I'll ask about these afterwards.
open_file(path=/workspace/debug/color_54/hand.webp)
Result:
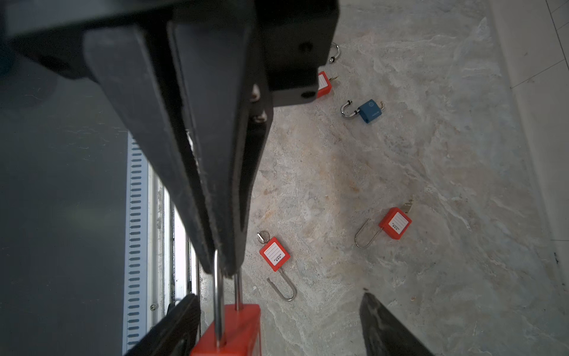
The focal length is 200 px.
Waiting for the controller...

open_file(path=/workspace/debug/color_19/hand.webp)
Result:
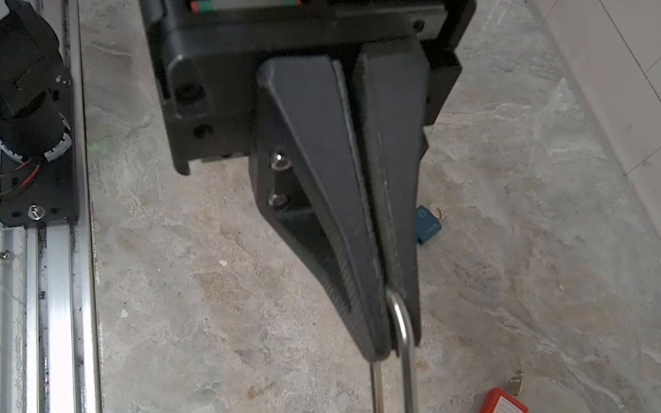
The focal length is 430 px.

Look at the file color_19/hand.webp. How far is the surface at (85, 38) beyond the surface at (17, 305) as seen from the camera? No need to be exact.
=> 19 cm
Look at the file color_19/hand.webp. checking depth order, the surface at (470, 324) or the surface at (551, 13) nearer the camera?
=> the surface at (470, 324)
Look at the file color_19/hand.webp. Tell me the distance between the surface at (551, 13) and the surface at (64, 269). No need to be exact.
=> 84 cm
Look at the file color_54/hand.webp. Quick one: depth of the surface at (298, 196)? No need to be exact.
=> 40 cm
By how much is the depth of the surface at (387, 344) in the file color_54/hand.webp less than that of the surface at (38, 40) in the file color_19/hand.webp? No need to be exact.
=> 34 cm
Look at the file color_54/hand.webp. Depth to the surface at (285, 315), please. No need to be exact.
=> 37 cm
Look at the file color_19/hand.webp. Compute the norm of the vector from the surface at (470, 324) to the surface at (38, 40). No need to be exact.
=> 50 cm
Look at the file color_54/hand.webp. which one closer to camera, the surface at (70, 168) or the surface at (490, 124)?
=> the surface at (70, 168)
